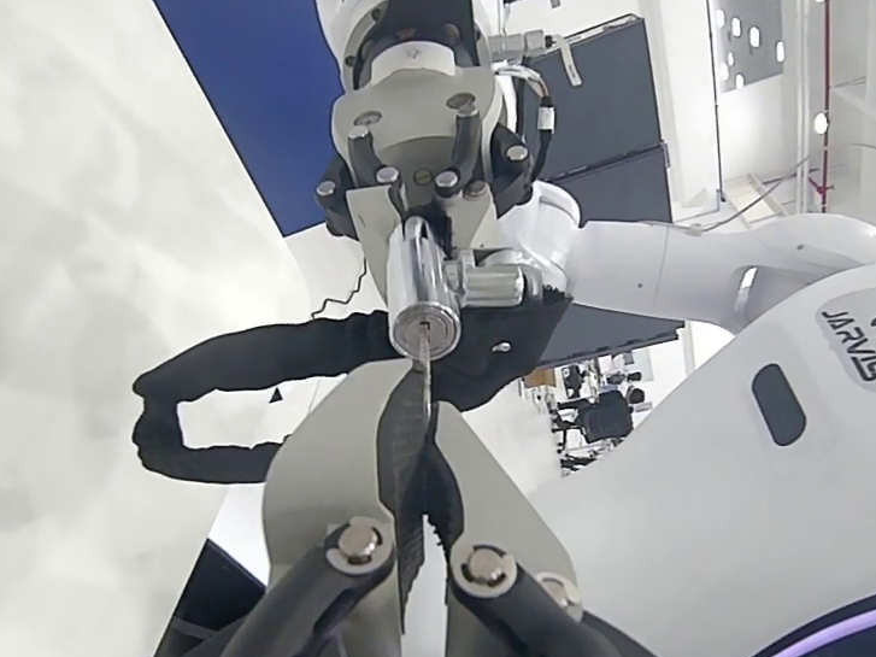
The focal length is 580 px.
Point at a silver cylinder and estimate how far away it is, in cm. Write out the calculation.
Pixel: (419, 299)
Opposite edges: (385, 292), (450, 286)
Size in the image = √((450 - 385)² + (292 - 286)²) = 65 px
Real size ≈ 1.9 cm
Distance from the camera = focal length × real size / size in the image = 580 × 1.9 / 65 = 17.0 cm
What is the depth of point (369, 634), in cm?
8.9
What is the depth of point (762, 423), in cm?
35.8
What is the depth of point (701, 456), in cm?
38.6
